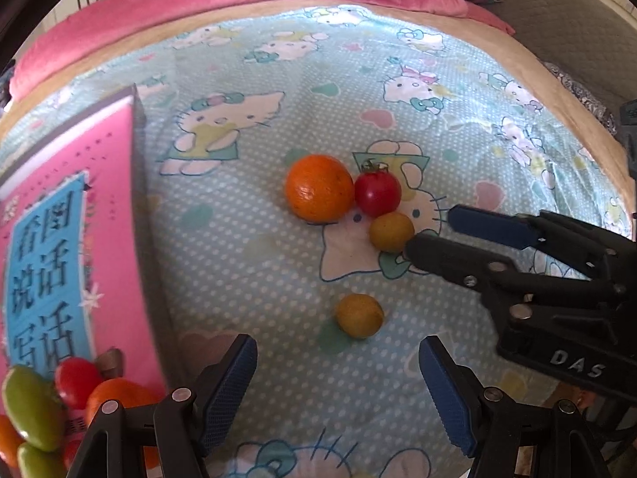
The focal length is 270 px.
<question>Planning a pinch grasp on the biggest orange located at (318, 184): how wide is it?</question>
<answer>I'd put it at 3.9cm.</answer>
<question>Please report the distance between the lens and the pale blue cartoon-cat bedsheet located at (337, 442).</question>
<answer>Maybe 11.4cm.</answer>
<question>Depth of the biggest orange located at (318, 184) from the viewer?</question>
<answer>It's about 14.2cm away.</answer>
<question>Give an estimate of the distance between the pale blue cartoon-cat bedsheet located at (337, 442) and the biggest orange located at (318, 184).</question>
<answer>Just about 13.4cm.</answer>
